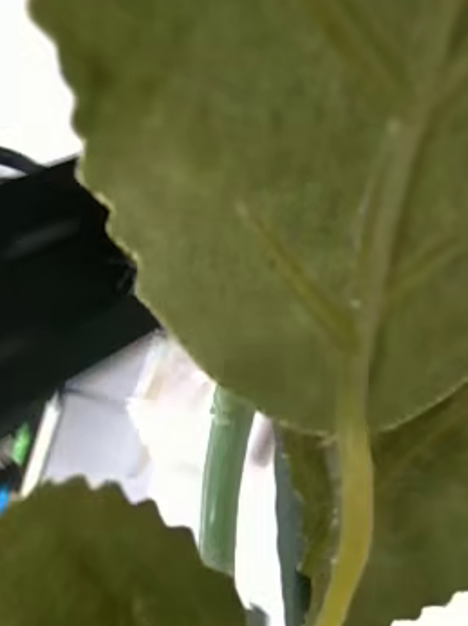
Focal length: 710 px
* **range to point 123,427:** 2.74 m
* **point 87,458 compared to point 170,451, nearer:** point 170,451
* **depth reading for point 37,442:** 2.13 m
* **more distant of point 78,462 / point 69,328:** point 78,462
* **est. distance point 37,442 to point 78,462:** 0.58 m
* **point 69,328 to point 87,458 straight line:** 2.60 m
